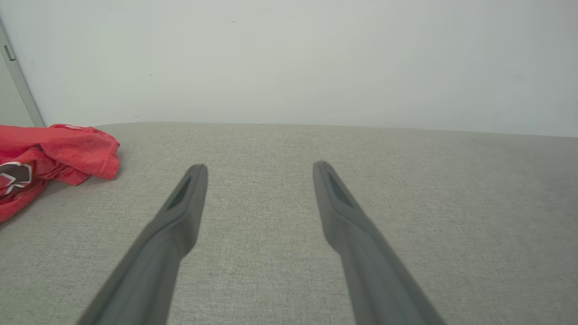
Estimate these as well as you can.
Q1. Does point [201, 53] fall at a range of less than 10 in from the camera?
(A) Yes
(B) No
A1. (B)

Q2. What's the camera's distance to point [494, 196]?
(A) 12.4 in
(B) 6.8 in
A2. (A)

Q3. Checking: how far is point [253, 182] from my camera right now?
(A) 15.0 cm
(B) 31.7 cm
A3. (B)

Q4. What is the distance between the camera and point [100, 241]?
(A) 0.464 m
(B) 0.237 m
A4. (B)

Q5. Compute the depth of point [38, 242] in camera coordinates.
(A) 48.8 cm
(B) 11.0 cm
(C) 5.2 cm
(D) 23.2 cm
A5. (D)

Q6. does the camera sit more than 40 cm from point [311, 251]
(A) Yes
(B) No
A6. (B)

